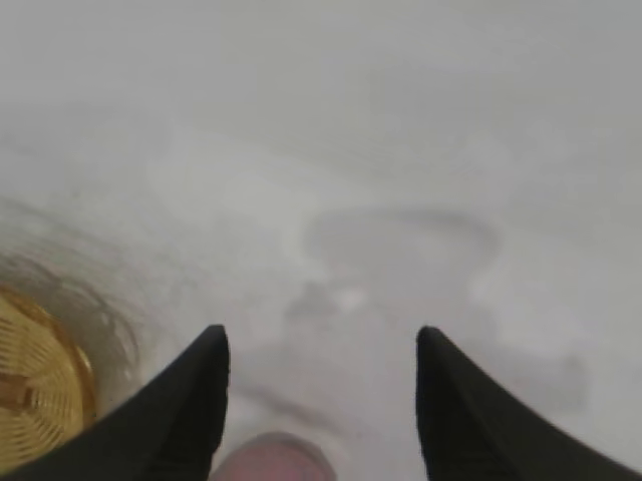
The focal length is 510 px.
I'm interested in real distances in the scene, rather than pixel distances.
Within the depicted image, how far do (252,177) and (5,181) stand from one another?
133 millimetres

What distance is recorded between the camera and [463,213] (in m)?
0.232

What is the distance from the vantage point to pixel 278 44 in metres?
0.254

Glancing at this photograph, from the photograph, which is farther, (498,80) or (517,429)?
(498,80)

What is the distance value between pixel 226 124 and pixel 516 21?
14.4 cm

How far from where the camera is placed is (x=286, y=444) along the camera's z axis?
236 mm

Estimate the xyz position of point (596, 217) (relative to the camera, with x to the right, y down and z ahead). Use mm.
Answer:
(117, -5, 223)

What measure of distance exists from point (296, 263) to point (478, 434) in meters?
0.166

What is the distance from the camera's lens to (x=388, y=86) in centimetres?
24.3

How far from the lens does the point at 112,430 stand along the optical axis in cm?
7.7

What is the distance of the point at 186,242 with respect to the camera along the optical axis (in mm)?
252

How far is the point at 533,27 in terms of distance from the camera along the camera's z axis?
9.25 inches

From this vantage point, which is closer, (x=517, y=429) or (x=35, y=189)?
(x=517, y=429)

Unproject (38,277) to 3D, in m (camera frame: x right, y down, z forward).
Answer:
(-0.145, 0.024, 0.263)

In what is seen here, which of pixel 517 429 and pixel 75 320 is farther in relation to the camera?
pixel 75 320

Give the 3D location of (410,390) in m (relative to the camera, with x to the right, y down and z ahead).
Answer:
(0.038, 0.072, 0.230)

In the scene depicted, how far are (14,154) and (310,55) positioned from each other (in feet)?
0.536

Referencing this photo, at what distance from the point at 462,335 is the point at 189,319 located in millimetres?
128

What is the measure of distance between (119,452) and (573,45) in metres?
0.240

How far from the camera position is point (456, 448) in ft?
0.303

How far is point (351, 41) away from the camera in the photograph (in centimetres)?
24.8
